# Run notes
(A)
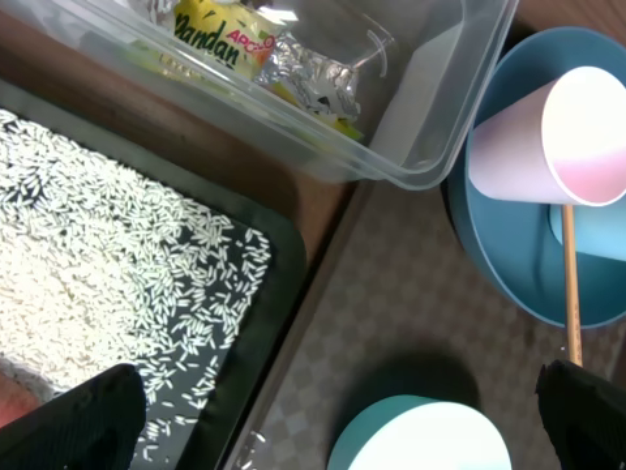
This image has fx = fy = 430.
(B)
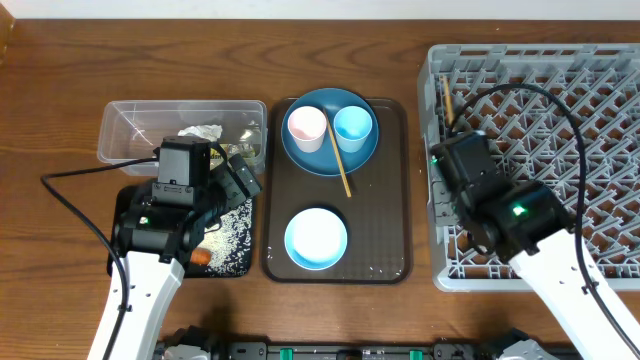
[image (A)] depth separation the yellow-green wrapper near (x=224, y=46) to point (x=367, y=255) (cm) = 3.8
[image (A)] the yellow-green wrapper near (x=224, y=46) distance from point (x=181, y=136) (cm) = 5.5
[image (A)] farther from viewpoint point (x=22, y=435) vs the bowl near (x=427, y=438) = bowl near (x=427, y=438)
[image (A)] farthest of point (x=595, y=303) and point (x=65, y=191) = point (x=595, y=303)
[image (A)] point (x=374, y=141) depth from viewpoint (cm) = 27.2
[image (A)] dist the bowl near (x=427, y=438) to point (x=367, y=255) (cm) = 11.4
